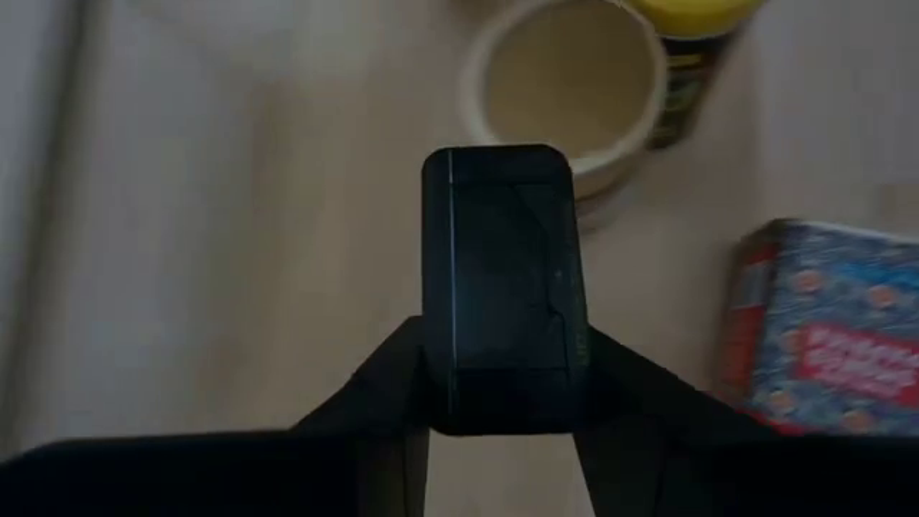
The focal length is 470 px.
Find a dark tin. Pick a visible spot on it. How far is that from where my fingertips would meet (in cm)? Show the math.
Where the fingertips would meet: at (505, 344), depth ≈ 11.0 cm
Dark tin: at (501, 273), depth ≈ 8.8 cm
Forward = object depth − fingertip depth = 8.8 − 11.0 = -2.2 cm
Right of the fingertips ≈ -0.3 cm
Down from the fingertips ≈ -1.7 cm
Distance = √(forward² + right² + down²) = √((-2.2)² + (-0.3)² + (-1.7)²) = 2.8 cm
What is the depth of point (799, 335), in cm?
16.5
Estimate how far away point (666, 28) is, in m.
0.14
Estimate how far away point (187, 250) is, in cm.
30.0
